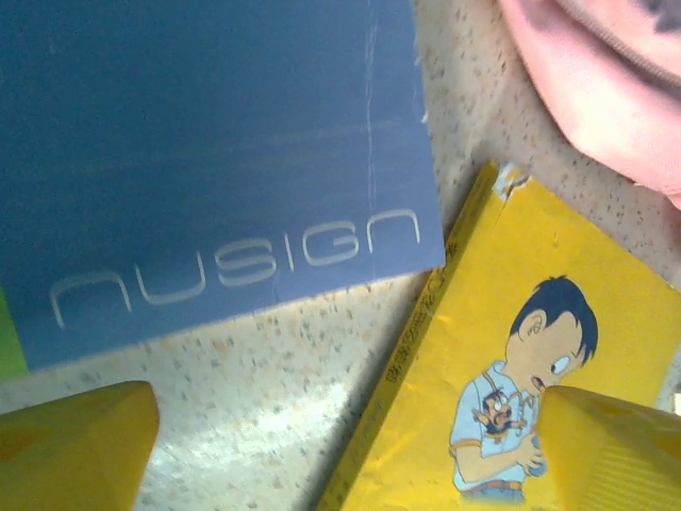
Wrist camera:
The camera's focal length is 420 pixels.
To reach the yellow cartoon book at pixel column 537, row 306, the blue book at pixel column 214, row 160 would have to move horizontally in the image, toward the right.
Vertical direction in the photo, the yellow cartoon book at pixel column 537, row 306 to the blue book at pixel column 214, row 160: up.
